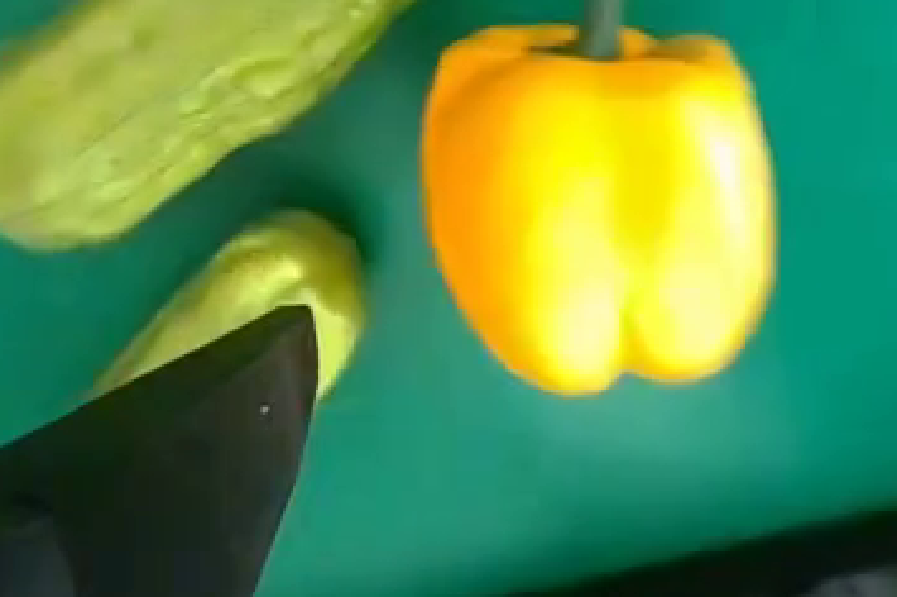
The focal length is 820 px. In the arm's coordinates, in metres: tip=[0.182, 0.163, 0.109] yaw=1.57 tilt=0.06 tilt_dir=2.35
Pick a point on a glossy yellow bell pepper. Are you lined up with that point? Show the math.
Glossy yellow bell pepper: at (600, 211)
Going straight down, the gripper lands at: (586, 208)
Gap right in the image ≈ 0.003 m
Gap up in the image ≈ -0.001 m
Image right, in the arm's axes = (cos(yaw), sin(yaw)) = (cos(1.57), sin(1.57)) = (0.001, 1.000)
Image up, in the arm's axes = (-sin(yaw), cos(yaw)) = (-1.000, 0.001)
Move = gap right × image right + gap up × image up = 0.003 × (0.001, 1.000) + (-0.001) × (-1.000, 0.001) = (0.001, 0.003) m
New position = tip + move = (0.182, 0.163) + (0.001, 0.003) = (0.183, 0.166) m
Length of the move = √(0.001² + 0.003²) = 0.003 m
Lined up (within 0.02 m)? 0.003 < 0.02, so yes
